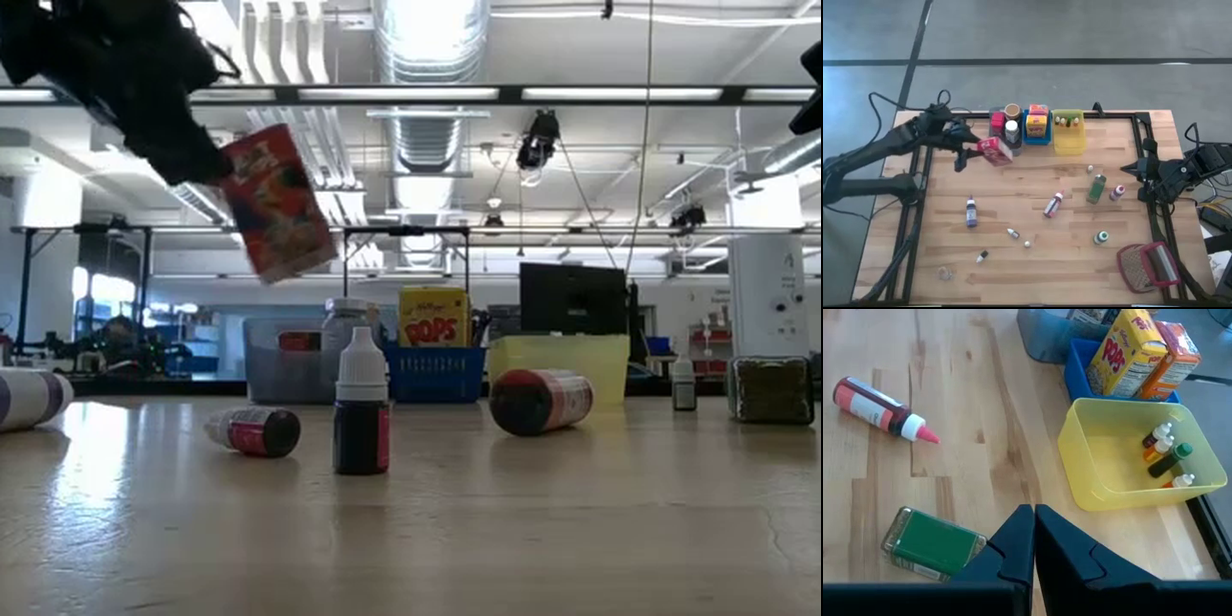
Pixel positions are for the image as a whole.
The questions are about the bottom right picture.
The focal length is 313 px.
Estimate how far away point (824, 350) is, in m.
0.38
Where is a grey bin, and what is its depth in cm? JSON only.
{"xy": [1036, 337], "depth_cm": 45.6}
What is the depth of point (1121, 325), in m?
0.40
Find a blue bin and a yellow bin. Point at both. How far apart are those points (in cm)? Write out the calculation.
Blue bin: at (1081, 368), depth ≈ 41.4 cm
Yellow bin: at (1089, 460), depth ≈ 33.1 cm
Gap in the image plane ≈ 12.5 cm
Depth gap = 41.4 - 33.1 = 8.3 cm
Straight-line distance = sqrt(gap in the image plane^2 + depth gap^2) = sqrt(12.5^2 + 8.3^2) = 15.0 cm
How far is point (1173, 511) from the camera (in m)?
0.41
